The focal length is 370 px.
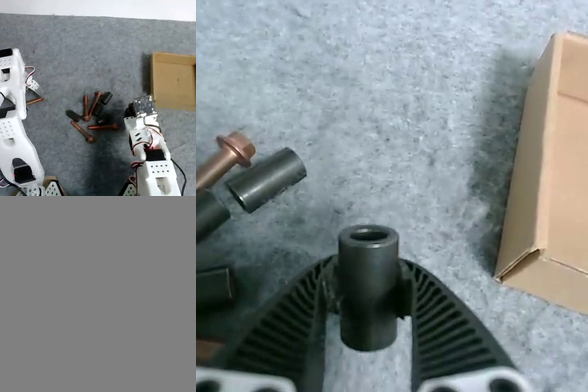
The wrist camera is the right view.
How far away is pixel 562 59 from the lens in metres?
0.231

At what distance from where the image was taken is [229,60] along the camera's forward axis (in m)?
0.221

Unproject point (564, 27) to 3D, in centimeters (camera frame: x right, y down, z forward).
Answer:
(14.3, -14.0, 30.7)

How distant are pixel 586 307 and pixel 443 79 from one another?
0.158 m

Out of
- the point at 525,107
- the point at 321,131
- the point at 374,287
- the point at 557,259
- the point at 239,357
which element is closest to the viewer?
the point at 239,357

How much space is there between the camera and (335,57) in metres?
0.238

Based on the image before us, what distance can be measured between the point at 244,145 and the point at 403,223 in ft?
0.281

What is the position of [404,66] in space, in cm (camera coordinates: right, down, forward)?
(0.8, -8.6, 24.5)

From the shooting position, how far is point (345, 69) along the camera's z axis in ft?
0.769

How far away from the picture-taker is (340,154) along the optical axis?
19.8 centimetres

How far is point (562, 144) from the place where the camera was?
23.1 cm

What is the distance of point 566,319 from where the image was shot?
173 millimetres

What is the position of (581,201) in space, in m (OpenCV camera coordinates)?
(0.107, 0.003, 0.209)

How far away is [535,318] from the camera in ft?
0.560

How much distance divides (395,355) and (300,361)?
8.0cm

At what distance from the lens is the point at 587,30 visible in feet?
1.022

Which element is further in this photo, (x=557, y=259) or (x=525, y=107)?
(x=525, y=107)

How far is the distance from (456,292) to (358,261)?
0.078 metres

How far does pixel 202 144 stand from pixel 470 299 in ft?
0.500

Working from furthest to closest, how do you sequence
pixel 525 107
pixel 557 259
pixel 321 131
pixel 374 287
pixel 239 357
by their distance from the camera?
pixel 525 107
pixel 321 131
pixel 557 259
pixel 374 287
pixel 239 357

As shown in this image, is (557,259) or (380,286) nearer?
(380,286)

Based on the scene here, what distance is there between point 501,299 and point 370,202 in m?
0.078
